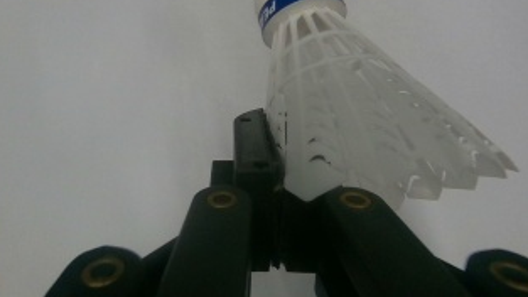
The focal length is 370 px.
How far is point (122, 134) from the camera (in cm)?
17.8
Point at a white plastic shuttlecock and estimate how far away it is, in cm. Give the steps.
Location: (368, 134)
Opposite edges: (286, 173), (397, 65)
Span in the image = sqrt((397 - 286)**2 + (173 - 65)**2) = 155 px
Physical span ~ 3.2 cm
Depth = focal length * physical span / span in the image = 370 * 3.2 / 155 = 7.6 cm
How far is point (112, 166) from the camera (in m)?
0.174
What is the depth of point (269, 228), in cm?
7.8
